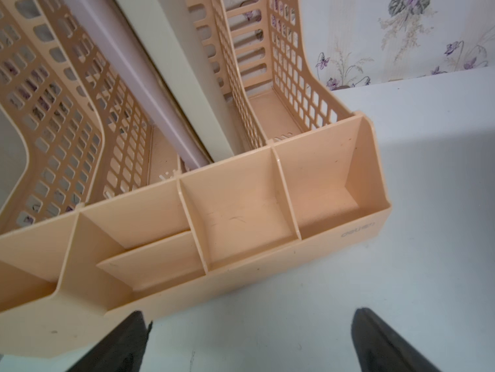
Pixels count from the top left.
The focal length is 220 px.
Question: Is the peach file organizer at 247,266 still farther away than 4 cm along the line the tool tip is pointing? (Y/N)
Answer: Y

